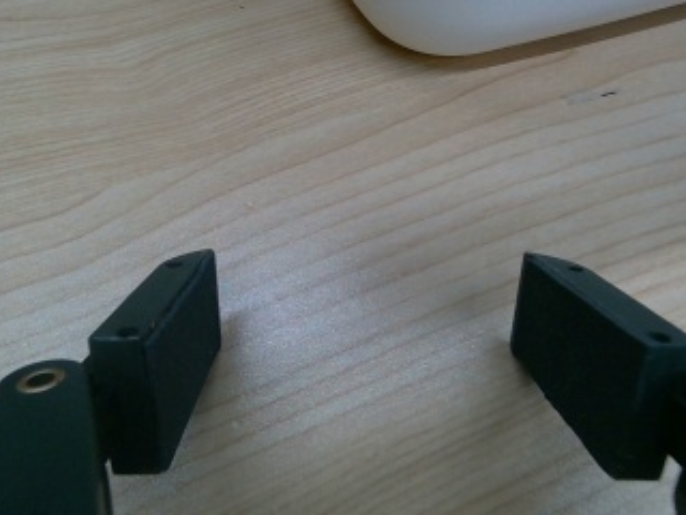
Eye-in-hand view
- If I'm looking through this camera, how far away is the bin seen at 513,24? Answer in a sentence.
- From the lens, the bin seen at 513,24 is about 5.5 in away.
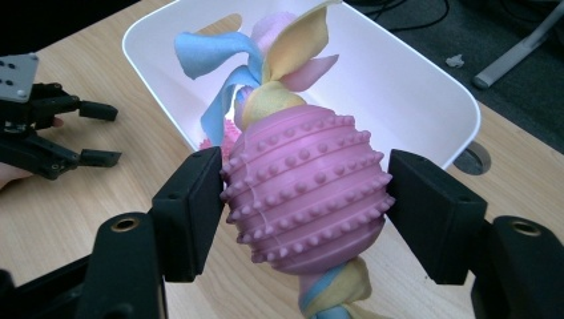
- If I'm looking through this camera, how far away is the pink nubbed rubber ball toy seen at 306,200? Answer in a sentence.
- From the lens, the pink nubbed rubber ball toy seen at 306,200 is about 3.1 in away.
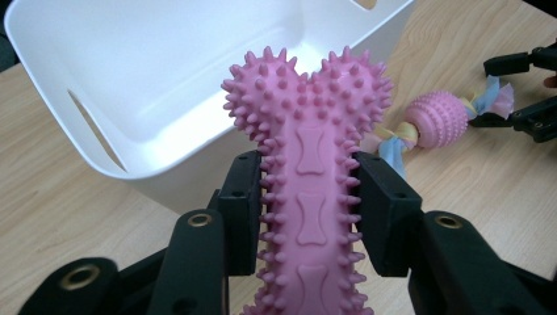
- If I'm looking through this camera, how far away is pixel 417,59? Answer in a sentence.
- From the lens, pixel 417,59 is about 14.1 in away.
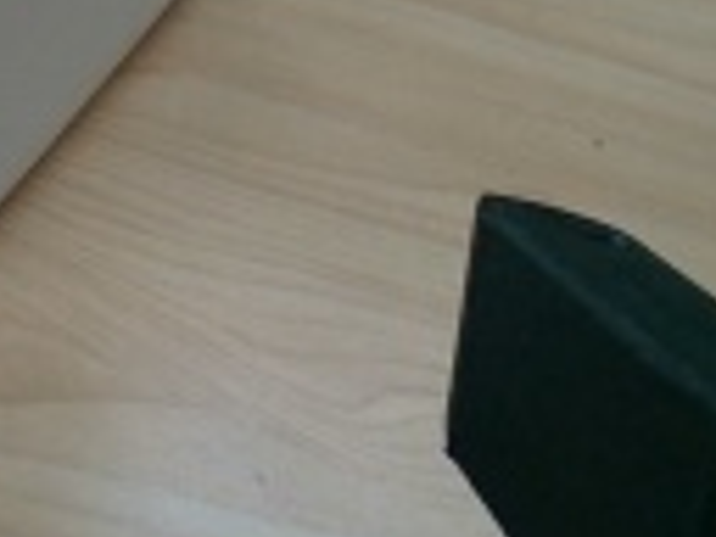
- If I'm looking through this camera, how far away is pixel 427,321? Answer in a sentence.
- From the lens, pixel 427,321 is about 12.0 in away.
